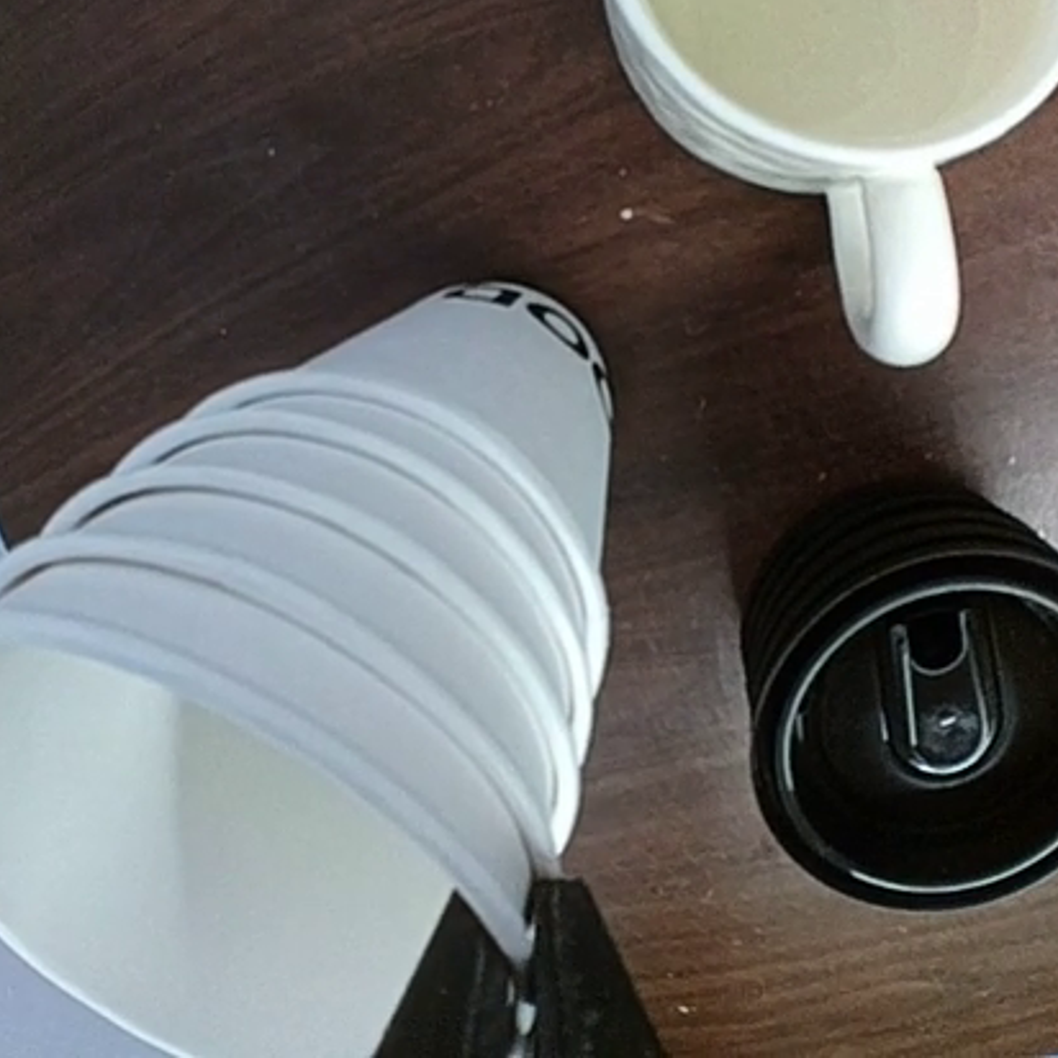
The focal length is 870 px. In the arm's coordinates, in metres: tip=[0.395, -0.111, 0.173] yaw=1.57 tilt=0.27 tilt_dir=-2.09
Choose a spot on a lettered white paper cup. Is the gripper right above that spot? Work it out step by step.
Lettered white paper cup: at (322, 455)
Going straight down, the gripper lands at: (656, 491)
Offset right in the picture ≈ -0.034 m
Offset up in the picture ≈ 0.047 m
Picture right, in the arm's axes = (cos(yaw), sin(yaw)) = (cos(1.57), sin(1.57)) = (0.001, 1.000)
Picture up, in the arm's axes = (-sin(yaw), cos(yaw)) = (-1.000, 0.001)
Move = offset right × picture right + offset up × picture up = -0.034 × (0.001, 1.000) + 0.047 × (-1.000, 0.001) = (-0.047, -0.034) m
Target = tip + move = (0.395, -0.111) + (-0.047, -0.034) = (0.348, -0.145) m
Distance to move = √((-0.047)² + (-0.034)²) = 0.058 m
Lined up (within 0.02 m)? 0.058 ≥ 0.02, so no
